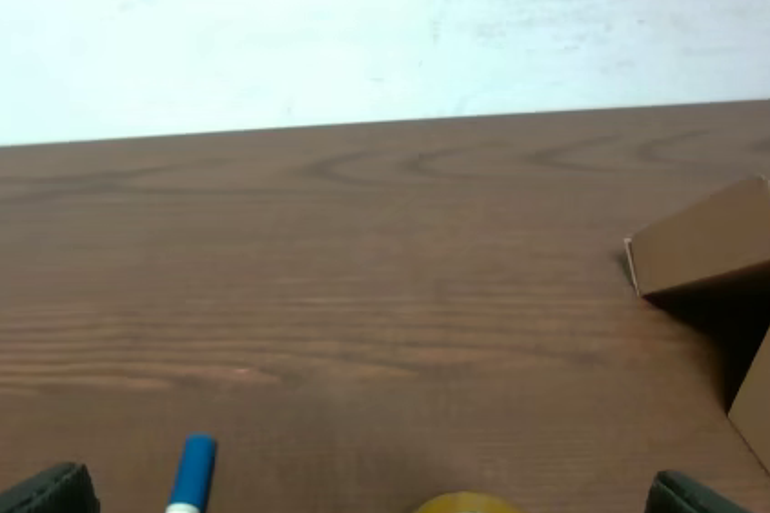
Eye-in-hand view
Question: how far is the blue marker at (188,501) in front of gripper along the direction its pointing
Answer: 12.0 centimeters

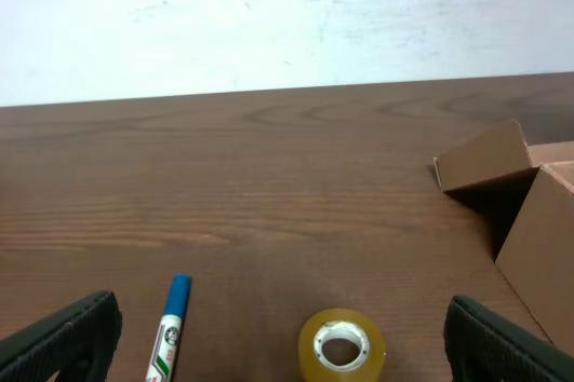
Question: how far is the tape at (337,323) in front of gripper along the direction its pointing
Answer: 10.3 centimeters

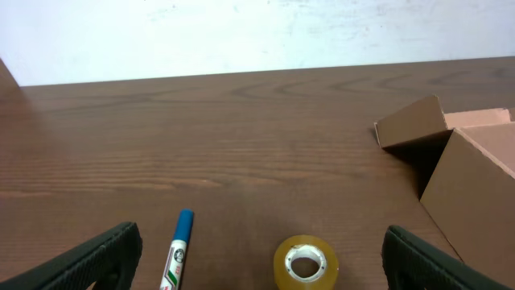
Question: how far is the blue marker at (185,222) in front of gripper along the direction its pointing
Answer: 13.9 centimeters

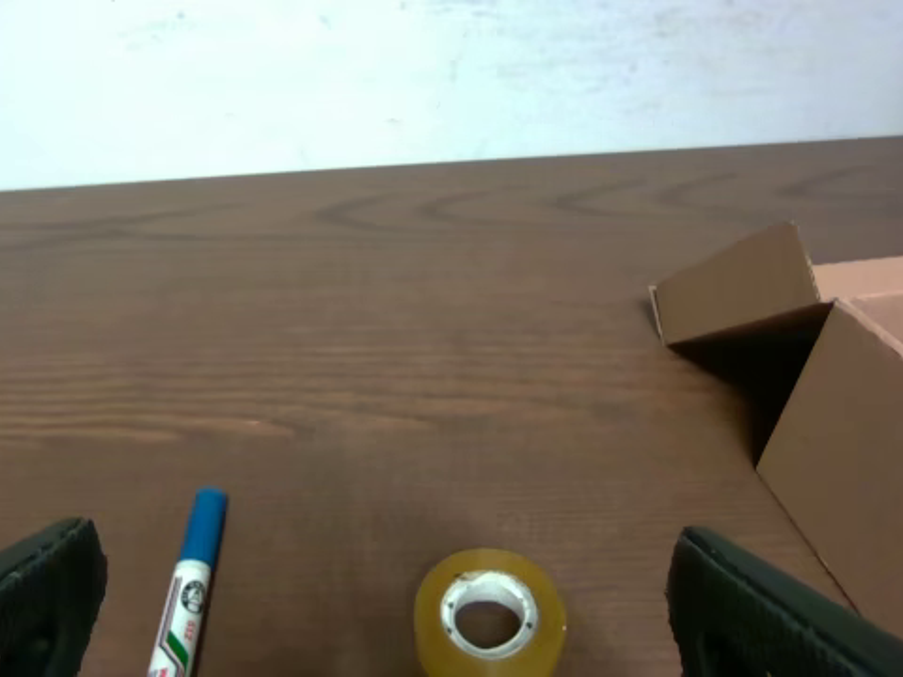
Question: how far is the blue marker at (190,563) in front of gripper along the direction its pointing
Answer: 11.6 centimeters

